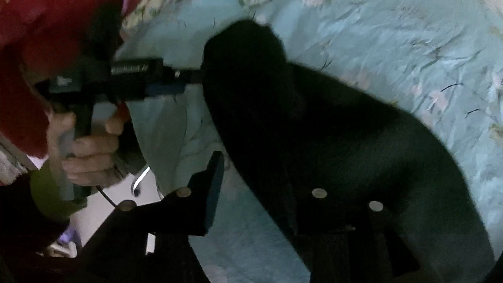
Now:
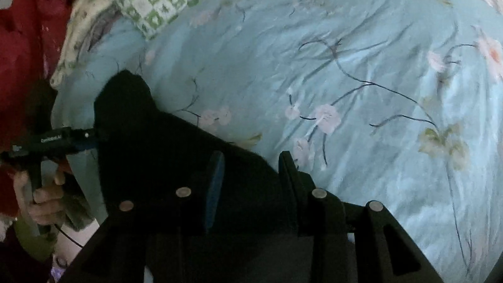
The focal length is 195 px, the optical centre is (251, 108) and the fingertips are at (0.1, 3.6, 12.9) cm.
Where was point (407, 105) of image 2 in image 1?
[482, 104]
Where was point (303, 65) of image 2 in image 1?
[418, 59]
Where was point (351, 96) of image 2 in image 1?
[451, 89]
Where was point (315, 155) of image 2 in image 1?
[436, 124]
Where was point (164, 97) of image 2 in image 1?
[290, 56]
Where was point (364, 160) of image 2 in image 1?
[463, 134]
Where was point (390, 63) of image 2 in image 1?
[471, 73]
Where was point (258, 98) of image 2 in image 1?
[390, 74]
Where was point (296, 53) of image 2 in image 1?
[411, 48]
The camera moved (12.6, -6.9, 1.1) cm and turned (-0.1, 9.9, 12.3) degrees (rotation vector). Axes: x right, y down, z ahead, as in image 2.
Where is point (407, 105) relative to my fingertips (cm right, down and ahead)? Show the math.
Match in image 1: (482, 104)
Lens distortion: too large to triangulate
Depth by eye ~ 15.0 cm
Right of the camera ~ 15.9 cm
Down from the camera ~ -0.3 cm
From the fingertips = (right, down, depth) - fingertips = (15.9, -0.3, 15.0) - (0.1, 3.6, 12.9) = (15.8, -3.9, 2.1) cm
Between the fingers? no
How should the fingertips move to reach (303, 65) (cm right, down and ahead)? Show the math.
Match in image 1: (418, 59)
Lens distortion: too large to triangulate
Depth by eye ~ 22.6 cm
Right of the camera ~ 6.3 cm
Down from the camera ~ -5.2 cm
From the fingertips = (right, down, depth) - fingertips = (6.3, -5.2, 22.6) - (0.1, 3.6, 12.9) = (6.2, -8.8, 9.7) cm
Between the fingers? no
